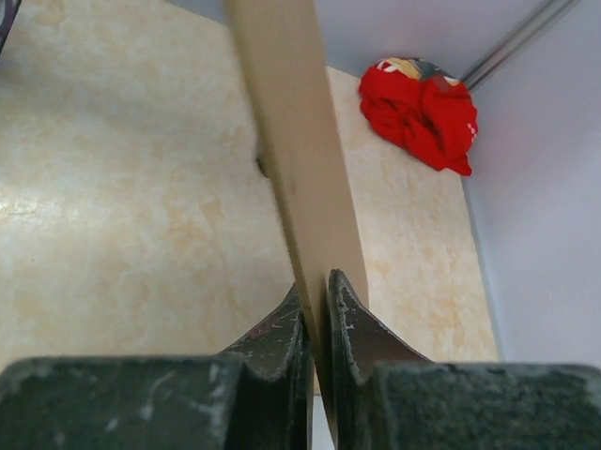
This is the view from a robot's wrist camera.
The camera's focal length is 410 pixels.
- pixel column 25, row 314 camera distance: 38 cm
- the cloth at column 420, row 112 depth estimate: 69 cm
- larger camera distance pixel column 186, row 128 or pixel column 554, row 30: pixel column 554, row 30
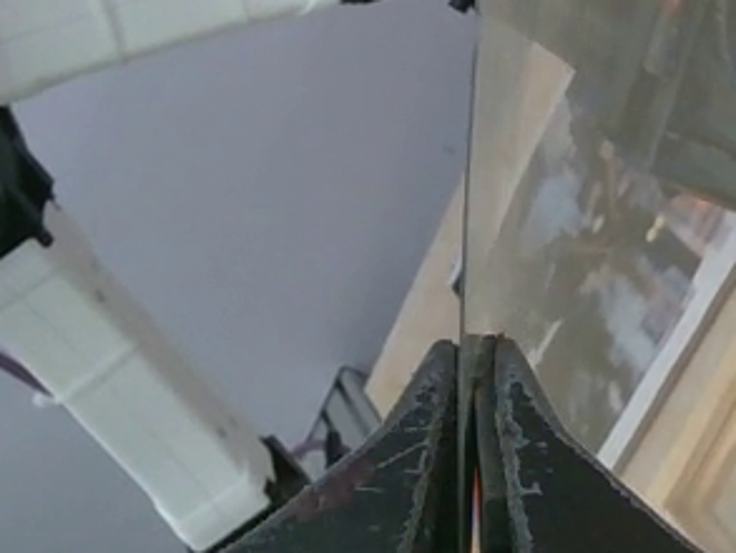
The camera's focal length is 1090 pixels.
- pixel column 465, row 69 camera distance: 92 cm
- pixel column 101, row 285 depth estimate: 56 cm
- larger camera distance pixel column 71, row 204 or pixel column 676, row 355: pixel column 71, row 204
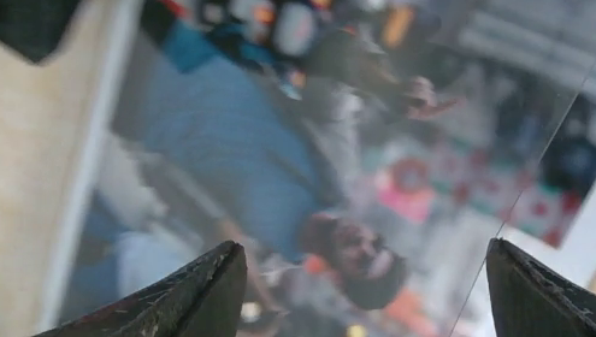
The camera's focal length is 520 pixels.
- pixel column 346, row 195 camera distance: 26 cm
- pixel column 155, row 101 depth estimate: 32 cm
- larger camera distance pixel column 275, row 27 or pixel column 578, row 246: pixel column 275, row 27
